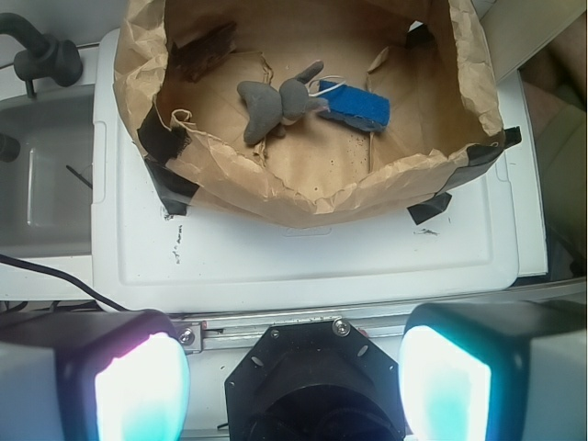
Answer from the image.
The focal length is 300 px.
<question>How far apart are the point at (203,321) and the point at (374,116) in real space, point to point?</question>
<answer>0.232 meters</answer>
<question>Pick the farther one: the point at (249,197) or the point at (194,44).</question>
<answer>the point at (194,44)</answer>
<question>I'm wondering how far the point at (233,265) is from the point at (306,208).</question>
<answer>0.131 meters</answer>
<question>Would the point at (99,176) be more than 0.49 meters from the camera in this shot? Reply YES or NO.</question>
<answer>NO</answer>
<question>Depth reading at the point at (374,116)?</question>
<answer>0.251 meters</answer>
